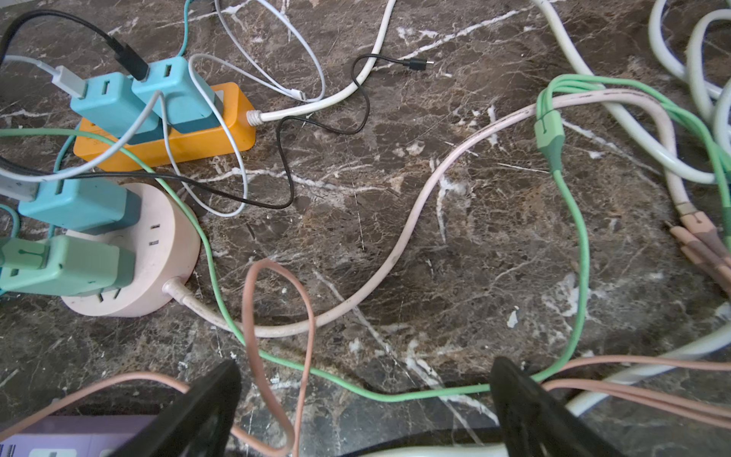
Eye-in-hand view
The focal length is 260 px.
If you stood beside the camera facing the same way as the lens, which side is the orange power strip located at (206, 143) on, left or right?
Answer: left
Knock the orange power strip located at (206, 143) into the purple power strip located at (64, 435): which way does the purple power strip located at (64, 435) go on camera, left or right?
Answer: left
